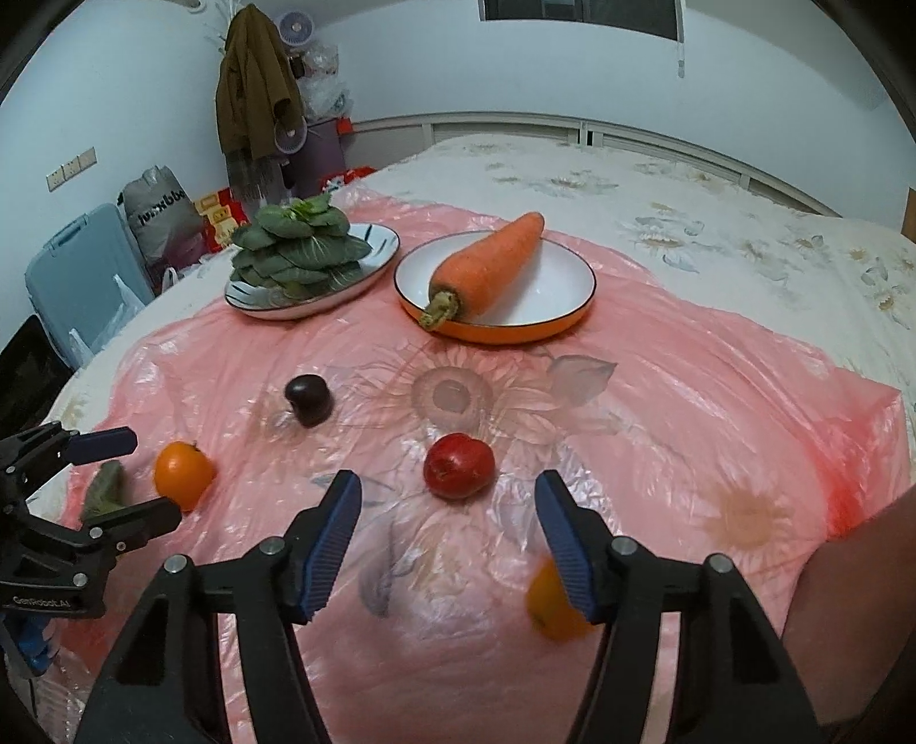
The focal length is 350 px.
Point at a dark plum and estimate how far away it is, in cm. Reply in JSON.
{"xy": [310, 399], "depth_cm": 19.3}
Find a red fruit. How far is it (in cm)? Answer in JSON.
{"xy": [458, 467], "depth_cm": 15.7}
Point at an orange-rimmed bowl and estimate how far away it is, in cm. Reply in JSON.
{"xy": [550, 298], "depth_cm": 26.9}
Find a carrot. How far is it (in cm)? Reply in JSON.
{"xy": [487, 264], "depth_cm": 24.8}
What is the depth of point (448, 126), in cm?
146.7
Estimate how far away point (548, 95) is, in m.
1.163
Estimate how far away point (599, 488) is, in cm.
16.2
